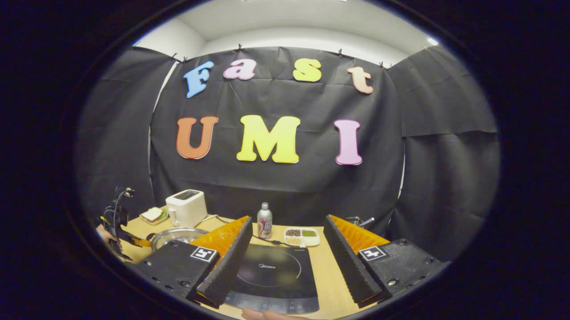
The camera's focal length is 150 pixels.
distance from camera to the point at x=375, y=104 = 743 mm.
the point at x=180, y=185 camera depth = 732 mm.
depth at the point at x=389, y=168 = 753 mm.
